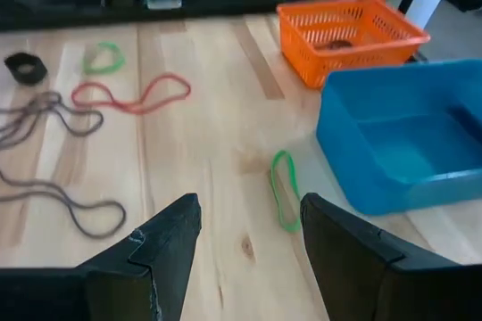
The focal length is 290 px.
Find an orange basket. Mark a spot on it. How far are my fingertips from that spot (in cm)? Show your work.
Where the fingertips would meet: at (255, 207), depth ≈ 10.9 cm
Orange basket: at (340, 35), depth ≈ 41.4 cm
Ahead = object depth − fingertip depth = 41.4 − 10.9 = 30.5 cm
Right of the fingertips ≈ 15.2 cm
Down from the fingertips ≈ -19.5 cm
Straight-line distance = √(ahead² + right² + down²) = √(30.5² + 15.2² + (-19.5)²) = 39.3 cm
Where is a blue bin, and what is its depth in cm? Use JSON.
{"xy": [416, 129], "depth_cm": 31.5}
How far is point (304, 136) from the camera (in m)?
0.30
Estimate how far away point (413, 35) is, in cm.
34.4
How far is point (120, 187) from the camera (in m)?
0.26
